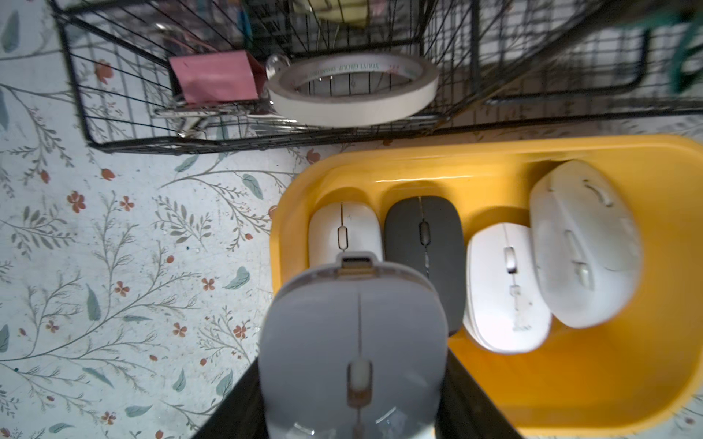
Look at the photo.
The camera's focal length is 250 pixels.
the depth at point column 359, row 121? 4.2 inches
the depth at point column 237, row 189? 7.9 inches
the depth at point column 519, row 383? 6.5 inches
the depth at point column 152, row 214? 8.2 inches
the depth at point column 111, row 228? 8.4 inches
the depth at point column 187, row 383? 9.4 inches
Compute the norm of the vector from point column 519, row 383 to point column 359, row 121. 7.4 inches
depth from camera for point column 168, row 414 9.7 inches
